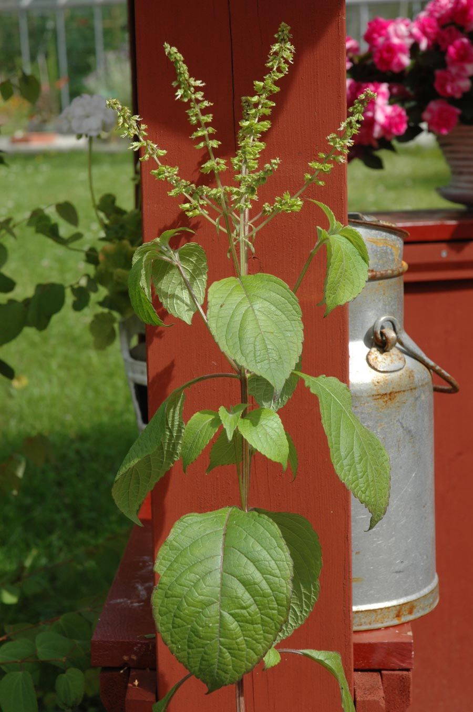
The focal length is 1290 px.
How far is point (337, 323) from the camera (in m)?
1.307
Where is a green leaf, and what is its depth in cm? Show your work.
Location: (222, 592)
Edges: (209, 691), (233, 507)
Span in pixels = sqrt((233 - 209)**2 + (691 - 507)**2) = 186 px
Real span ~ 16.2 cm
Depth = focal length * real span / span in pixels = 1290 * 16.2 / 186 = 112.4 cm
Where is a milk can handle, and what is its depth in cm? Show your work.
Location: (412, 351)
Edges: (376, 320), (457, 391)
Span in pixels = sqrt((457 - 376)**2 + (391 - 320)**2) = 108 px
Real span ~ 12.2 cm
Depth = focal length * real span / span in pixels = 1290 * 12.2 / 108 = 145.7 cm
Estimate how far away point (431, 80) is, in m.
1.889
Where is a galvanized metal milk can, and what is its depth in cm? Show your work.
Location: (403, 438)
Edges: (383, 225), (400, 621)
Span in pixels = sqrt((400 - 383)**2 + (621 - 225)**2) = 396 px
Real span ~ 44.5 cm
Depth = focal length * real span / span in pixels = 1290 * 44.5 / 396 = 145.0 cm
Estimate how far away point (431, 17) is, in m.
1.865
